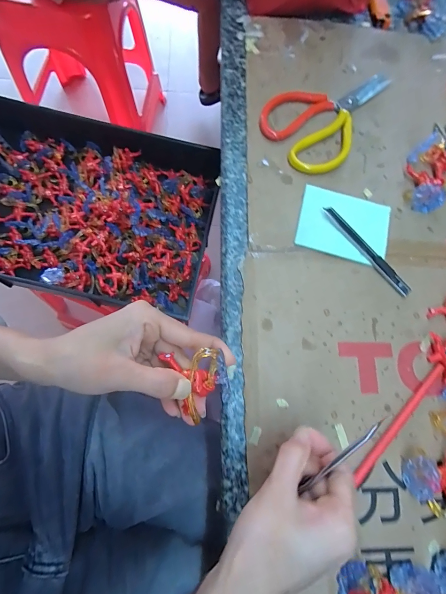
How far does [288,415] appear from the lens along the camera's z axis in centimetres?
29.0

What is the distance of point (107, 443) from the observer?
36.1 centimetres

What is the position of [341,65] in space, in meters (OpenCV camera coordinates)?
(0.159, -0.310, 0.413)

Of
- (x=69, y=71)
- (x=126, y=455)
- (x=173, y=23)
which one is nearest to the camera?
(x=126, y=455)

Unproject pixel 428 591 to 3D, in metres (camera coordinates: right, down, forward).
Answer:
(0.161, 0.231, 0.242)

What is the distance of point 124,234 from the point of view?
563mm

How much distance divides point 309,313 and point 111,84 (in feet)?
3.257

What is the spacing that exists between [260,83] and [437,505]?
0.490m

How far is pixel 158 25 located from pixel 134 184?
1.401 m

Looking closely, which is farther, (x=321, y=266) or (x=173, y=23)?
(x=173, y=23)

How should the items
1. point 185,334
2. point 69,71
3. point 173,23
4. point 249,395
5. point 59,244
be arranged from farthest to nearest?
point 173,23 → point 69,71 → point 59,244 → point 249,395 → point 185,334

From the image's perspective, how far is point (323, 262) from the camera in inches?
13.04

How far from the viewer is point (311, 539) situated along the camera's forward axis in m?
0.188

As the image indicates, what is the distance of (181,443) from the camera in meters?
0.372

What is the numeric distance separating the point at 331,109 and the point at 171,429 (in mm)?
441

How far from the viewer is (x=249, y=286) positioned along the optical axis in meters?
0.319

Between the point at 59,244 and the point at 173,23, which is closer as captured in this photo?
the point at 59,244

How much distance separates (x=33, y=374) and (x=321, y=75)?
1.559 ft

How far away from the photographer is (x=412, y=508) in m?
0.281

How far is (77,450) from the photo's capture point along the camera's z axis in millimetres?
356

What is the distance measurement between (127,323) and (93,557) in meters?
0.309

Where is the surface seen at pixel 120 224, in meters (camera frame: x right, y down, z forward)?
(-0.182, -0.130, 0.549)

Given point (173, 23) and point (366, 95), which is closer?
point (366, 95)
